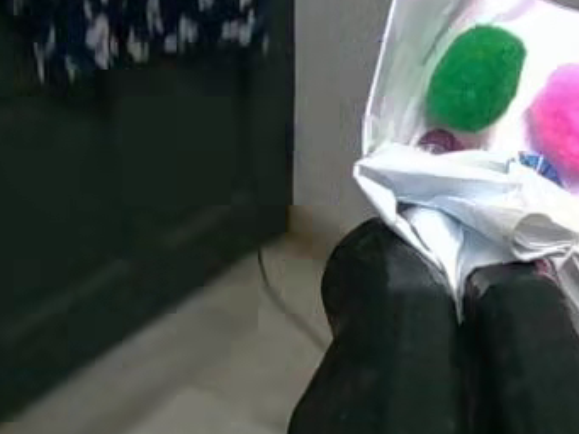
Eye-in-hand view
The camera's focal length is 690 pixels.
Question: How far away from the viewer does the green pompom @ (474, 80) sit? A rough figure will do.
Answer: Approx. 11 cm.

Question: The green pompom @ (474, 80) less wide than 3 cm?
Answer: Yes.

